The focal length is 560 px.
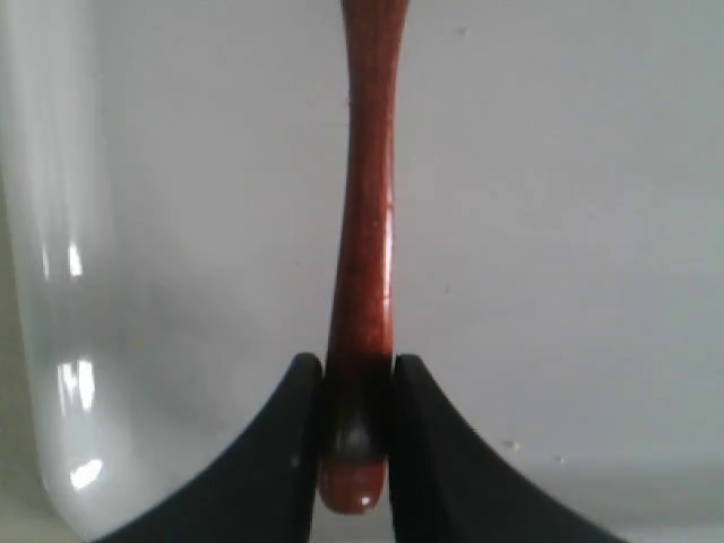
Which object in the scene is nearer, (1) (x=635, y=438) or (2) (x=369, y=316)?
(2) (x=369, y=316)

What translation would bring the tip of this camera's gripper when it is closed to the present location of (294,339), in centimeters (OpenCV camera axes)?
(-1.6, -0.9, 1.9)

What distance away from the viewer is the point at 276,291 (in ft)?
0.45

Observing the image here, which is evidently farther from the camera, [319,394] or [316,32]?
[316,32]

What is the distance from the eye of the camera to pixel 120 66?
126 mm

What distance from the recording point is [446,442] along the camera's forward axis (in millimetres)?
83

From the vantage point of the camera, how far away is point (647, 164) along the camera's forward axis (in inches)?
5.31

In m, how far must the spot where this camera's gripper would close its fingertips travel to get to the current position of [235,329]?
0.04

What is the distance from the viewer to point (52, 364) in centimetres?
13.2

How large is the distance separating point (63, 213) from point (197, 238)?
0.03m

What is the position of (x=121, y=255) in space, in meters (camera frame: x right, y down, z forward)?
(-0.057, 0.002, 0.133)

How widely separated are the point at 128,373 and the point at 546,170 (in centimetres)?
11.3

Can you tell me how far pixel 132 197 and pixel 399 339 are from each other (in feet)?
0.24

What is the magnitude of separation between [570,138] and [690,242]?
0.04 metres

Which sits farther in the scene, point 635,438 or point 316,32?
point 635,438

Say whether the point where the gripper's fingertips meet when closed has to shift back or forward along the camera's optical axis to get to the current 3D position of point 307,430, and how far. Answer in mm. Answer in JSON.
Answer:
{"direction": "back", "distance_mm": 34}

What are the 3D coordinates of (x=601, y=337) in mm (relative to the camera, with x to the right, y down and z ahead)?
(61, 23, 142)

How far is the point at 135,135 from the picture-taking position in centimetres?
12.9

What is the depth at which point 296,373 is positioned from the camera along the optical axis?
105mm

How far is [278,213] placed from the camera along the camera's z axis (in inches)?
5.25

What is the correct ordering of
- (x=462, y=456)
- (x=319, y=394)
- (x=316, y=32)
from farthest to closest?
(x=316, y=32) > (x=319, y=394) > (x=462, y=456)

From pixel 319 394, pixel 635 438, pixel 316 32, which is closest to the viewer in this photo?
pixel 319 394

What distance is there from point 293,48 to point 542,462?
12.1 cm

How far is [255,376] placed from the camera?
5.51 inches

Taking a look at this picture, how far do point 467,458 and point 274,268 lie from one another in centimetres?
7.2

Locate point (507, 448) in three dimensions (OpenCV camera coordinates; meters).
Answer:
(0.038, 0.052, 0.146)

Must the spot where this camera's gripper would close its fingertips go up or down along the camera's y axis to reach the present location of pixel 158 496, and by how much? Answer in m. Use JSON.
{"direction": "down", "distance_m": 0.031}
